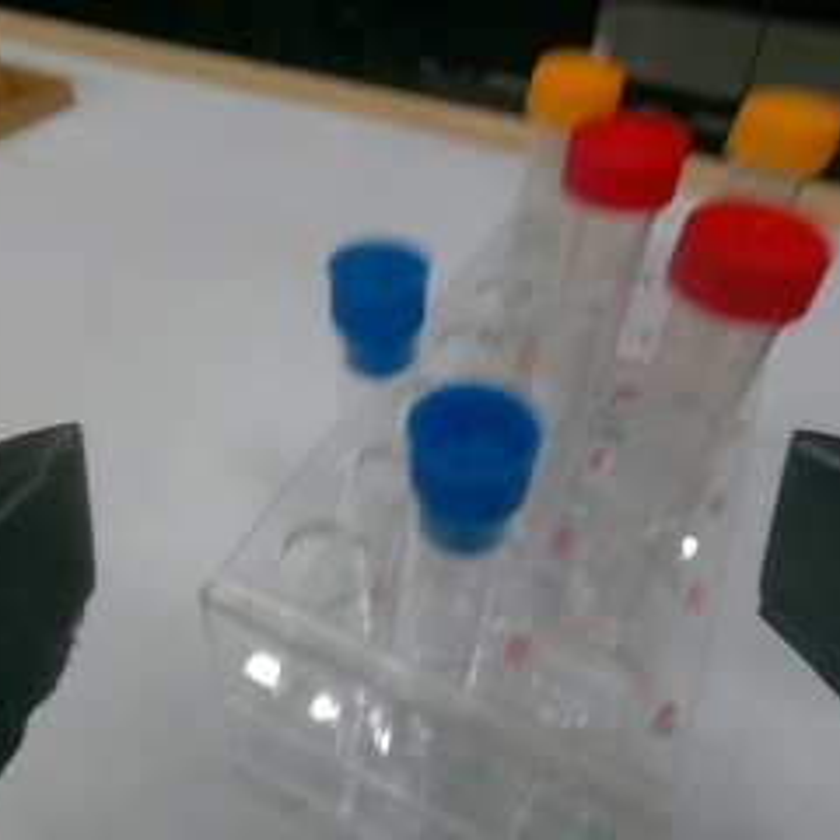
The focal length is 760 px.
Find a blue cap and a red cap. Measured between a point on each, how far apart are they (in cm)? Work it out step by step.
Blue cap: at (379, 267), depth: about 11.9 cm
Red cap: at (750, 260), depth: about 10.4 cm
Gap in the image plane: about 5.1 cm
Depth gap = 11.9 - 10.4 = 1.5 cm
Distance = sqrt(gap in the image plane^2 + depth gap^2) = sqrt(5.1^2 + 1.5^2) = 5.3 cm
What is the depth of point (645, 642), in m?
0.125
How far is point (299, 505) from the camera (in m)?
0.143
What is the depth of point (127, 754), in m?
0.180
